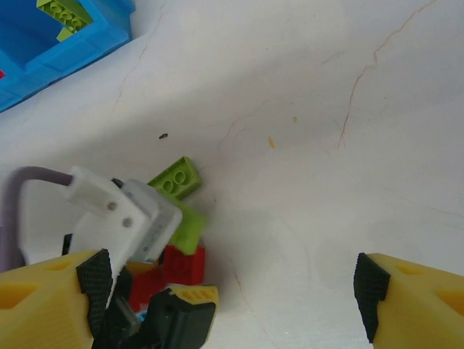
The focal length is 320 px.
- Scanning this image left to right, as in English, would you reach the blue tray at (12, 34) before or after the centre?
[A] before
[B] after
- A
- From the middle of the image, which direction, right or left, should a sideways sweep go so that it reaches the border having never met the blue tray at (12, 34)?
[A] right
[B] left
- A
